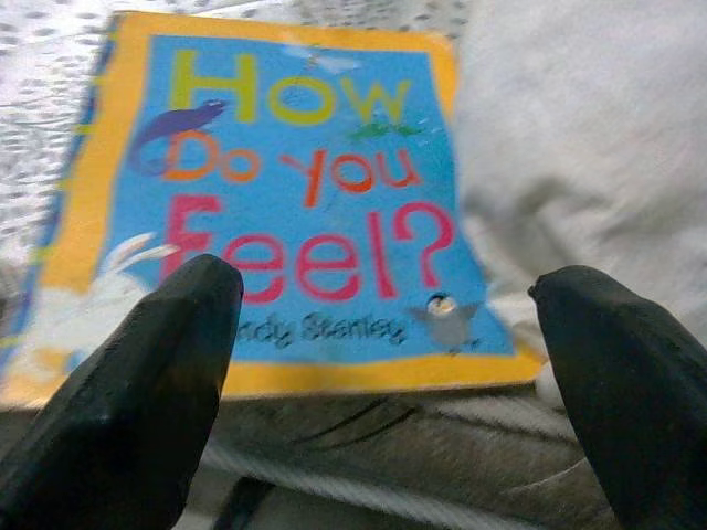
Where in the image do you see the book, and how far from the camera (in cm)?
(299, 199), 15.3 cm

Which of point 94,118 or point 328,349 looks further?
point 94,118

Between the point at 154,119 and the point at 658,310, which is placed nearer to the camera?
the point at 658,310

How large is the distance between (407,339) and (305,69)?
11.9 cm

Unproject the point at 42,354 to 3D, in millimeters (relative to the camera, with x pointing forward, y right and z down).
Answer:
(122, -86, 25)

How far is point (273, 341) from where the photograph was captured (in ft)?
0.43

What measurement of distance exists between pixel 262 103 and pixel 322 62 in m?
0.04

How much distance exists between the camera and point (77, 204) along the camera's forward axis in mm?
142

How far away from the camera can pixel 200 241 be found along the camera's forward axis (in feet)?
0.46

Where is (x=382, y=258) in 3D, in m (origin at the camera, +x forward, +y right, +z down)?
(0.146, 0.008, -0.002)

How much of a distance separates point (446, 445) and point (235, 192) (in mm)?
105

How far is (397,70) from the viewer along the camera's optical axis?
0.622ft

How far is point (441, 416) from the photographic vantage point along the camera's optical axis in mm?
135

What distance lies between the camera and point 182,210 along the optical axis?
0.15 meters

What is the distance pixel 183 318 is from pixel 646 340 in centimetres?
7.1

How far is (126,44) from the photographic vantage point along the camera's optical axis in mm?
176

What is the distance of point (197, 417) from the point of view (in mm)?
75

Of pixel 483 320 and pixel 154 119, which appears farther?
pixel 154 119
